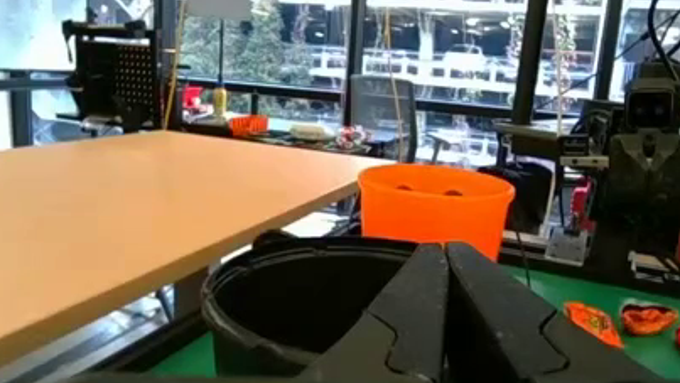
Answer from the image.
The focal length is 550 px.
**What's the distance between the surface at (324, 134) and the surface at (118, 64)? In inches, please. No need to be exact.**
Just about 37 inches.

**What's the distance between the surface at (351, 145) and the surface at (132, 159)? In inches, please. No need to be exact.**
Just about 44 inches.

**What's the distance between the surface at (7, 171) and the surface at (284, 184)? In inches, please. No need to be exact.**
Just about 19 inches.

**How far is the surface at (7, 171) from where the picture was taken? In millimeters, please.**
It's 987 millimeters away.

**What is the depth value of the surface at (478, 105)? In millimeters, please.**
3078 millimeters, roughly.

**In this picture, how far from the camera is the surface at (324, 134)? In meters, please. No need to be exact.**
Roughly 2.29 meters from the viewpoint.

